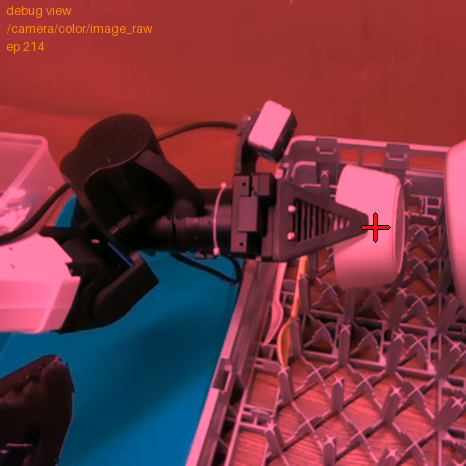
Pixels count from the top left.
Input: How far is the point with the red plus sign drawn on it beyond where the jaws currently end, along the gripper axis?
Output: Approximately 10.0 in
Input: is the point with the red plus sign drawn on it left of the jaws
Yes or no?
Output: No
